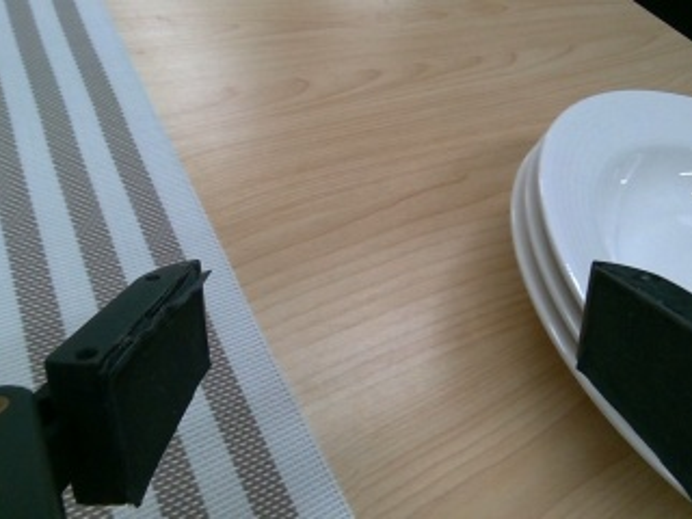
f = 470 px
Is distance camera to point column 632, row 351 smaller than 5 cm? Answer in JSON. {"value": false}
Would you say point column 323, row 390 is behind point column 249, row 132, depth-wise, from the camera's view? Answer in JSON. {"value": false}
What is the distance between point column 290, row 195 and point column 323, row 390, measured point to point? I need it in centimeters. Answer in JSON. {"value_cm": 9.2}
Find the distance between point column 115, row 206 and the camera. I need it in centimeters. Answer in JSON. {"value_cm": 19.2}
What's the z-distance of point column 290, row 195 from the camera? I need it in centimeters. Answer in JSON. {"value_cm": 21.4}
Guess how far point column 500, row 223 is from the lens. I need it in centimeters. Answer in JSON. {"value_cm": 22.9}
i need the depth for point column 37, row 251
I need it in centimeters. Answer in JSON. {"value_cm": 17.3}
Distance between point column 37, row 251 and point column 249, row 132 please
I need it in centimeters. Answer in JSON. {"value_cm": 10.8}
